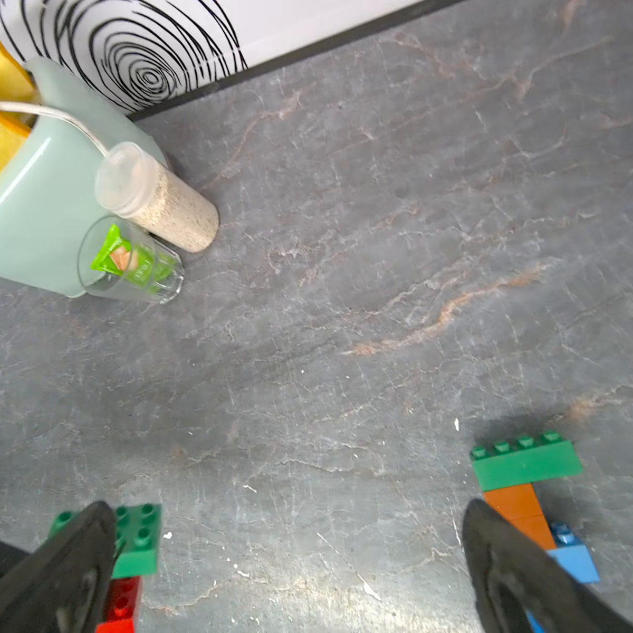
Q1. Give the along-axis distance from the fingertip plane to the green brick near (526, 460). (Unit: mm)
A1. Around 117mm

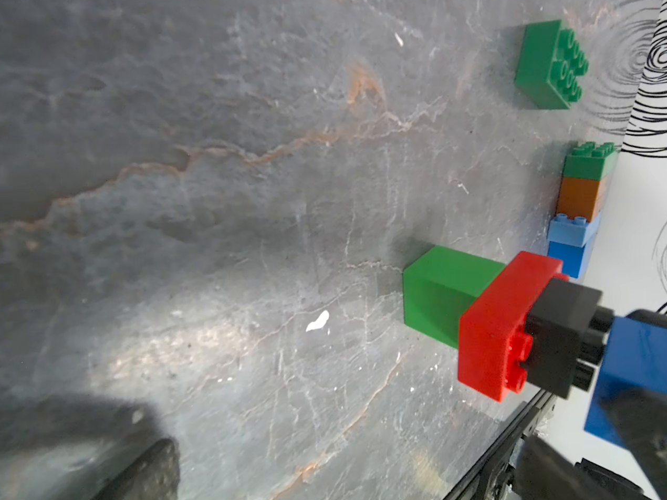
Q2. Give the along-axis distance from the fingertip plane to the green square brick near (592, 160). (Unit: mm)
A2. Around 266mm

